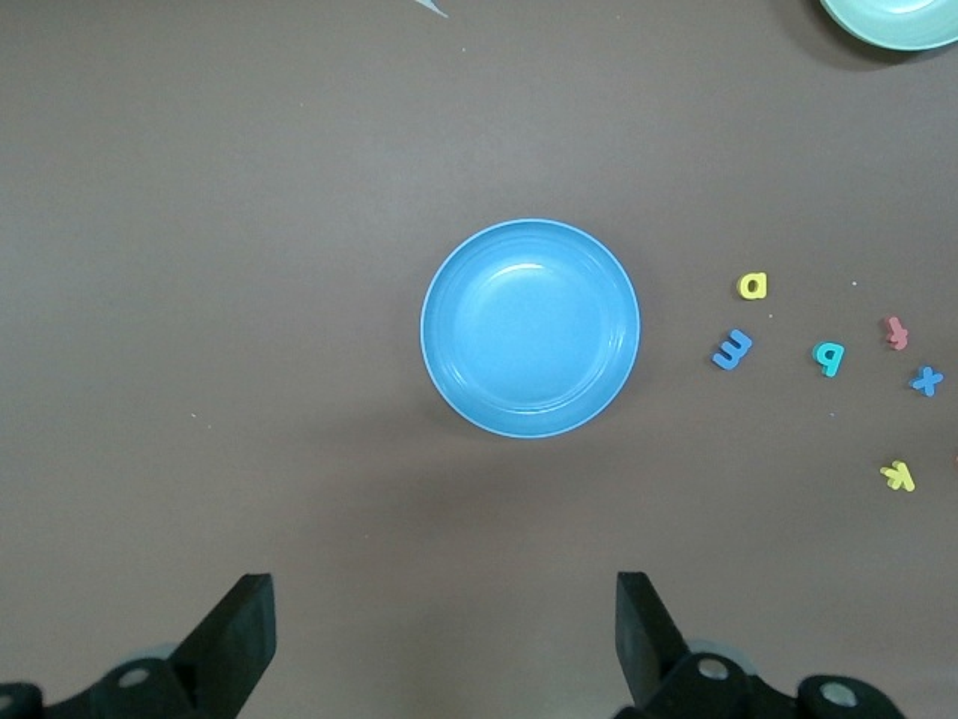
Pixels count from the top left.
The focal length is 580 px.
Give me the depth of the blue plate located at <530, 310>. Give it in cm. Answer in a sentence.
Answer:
The distance between the lens and the blue plate located at <530, 310> is 53.5 cm.
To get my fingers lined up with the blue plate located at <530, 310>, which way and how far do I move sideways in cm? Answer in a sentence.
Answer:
In the left-right direction, the blue plate located at <530, 310> is displaced from the claw by 5.3 cm to the right.
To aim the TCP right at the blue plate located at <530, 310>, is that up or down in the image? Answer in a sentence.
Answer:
Per the wrist feed, pointing the jaws at the blue plate located at <530, 310> needs a move up.
